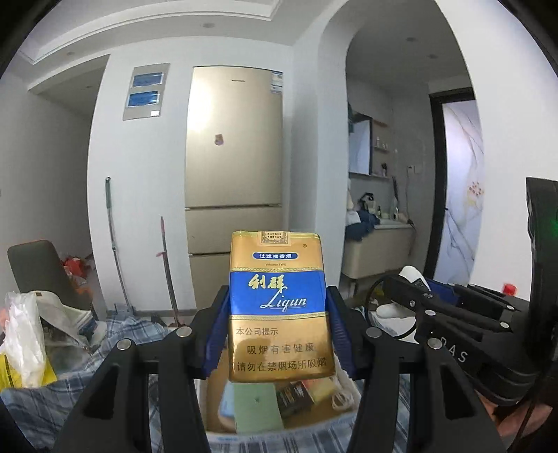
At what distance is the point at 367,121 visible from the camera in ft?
5.91

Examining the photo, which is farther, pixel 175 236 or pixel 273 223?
pixel 175 236

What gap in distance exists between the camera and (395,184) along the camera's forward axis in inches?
79.97

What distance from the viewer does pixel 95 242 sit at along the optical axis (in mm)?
1256

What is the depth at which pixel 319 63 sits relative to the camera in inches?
43.78

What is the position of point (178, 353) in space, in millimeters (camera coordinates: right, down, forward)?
(-35, 42, 61)

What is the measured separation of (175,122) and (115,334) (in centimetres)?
149.8

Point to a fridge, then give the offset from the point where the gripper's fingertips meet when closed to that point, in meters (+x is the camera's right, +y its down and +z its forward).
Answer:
[234, 157], offset (-0.231, -0.436, 0.908)

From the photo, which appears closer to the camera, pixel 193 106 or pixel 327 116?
pixel 193 106

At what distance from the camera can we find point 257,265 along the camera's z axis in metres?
0.12

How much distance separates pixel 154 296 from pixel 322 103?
1.93 meters

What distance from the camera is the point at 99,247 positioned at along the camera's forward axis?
4.188 feet

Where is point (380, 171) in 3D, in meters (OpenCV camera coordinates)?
(1.035, -0.654, 1.952)

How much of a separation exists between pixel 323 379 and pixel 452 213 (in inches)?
75.81

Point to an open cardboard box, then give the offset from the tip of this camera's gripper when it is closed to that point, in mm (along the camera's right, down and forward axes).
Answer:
(314, 416), offset (55, 247, 111)

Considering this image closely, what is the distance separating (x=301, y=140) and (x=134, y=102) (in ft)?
4.47

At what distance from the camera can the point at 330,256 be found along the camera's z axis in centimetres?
145.0

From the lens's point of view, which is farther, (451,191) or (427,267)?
(427,267)

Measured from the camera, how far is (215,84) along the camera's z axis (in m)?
0.91
